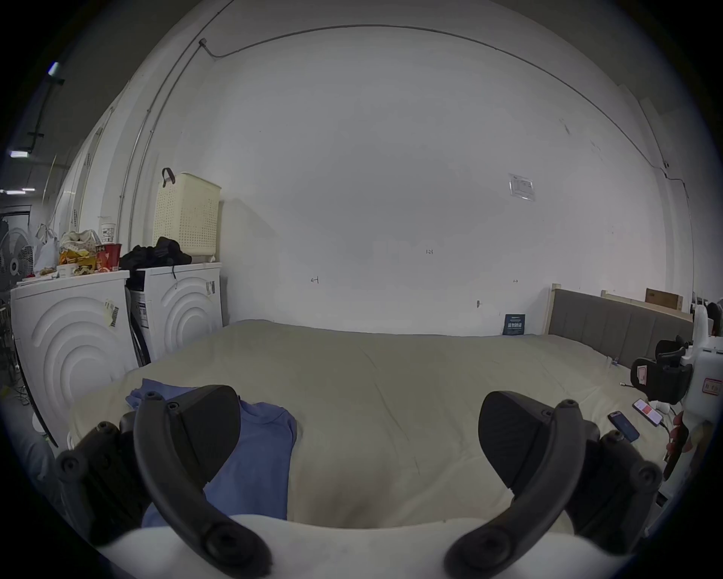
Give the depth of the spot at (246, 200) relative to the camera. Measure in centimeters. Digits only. 118.2
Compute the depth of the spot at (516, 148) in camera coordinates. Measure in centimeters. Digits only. 101.4
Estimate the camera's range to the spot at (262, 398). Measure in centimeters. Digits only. 48.9
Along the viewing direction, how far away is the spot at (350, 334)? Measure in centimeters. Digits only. 110.8
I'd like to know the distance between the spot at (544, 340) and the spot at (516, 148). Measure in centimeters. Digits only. 129.0
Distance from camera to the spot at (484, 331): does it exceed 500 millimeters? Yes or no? Yes.
